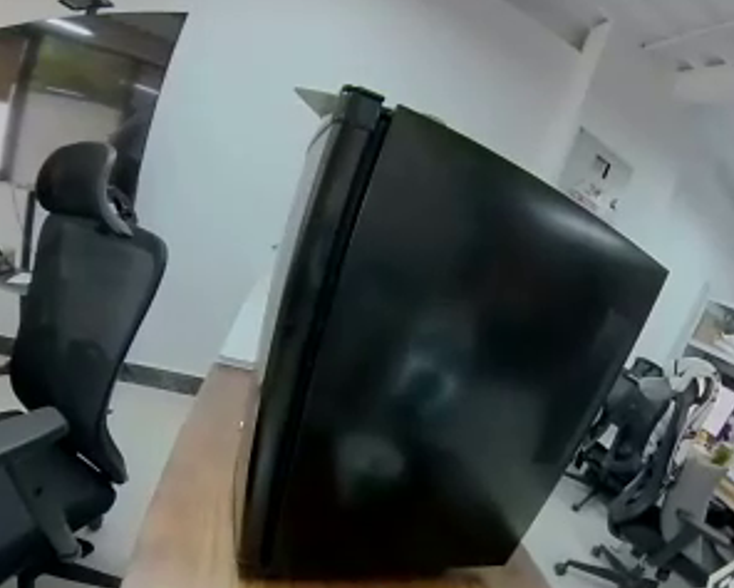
What's the z-distance of the point at <606, 427> from the camera? Answer: ~81.2 in
What's the z-distance of the point at <251, 177> from the camera? Answer: ~76.0 in
What's the z-distance of the point at <459, 204> from the camera? Answer: ~11.9 in
What's the z-distance of the point at <432, 519> from the camera? Answer: ~14.6 in
What's the z-distance of the point at <333, 266> from the camera? Answer: ~11.6 in
What's the z-distance of the point at <159, 494> from the camera? Answer: ~17.0 in
Tell me the distance from the viewpoint to the point at <521, 432>. Answer: ~14.4 in
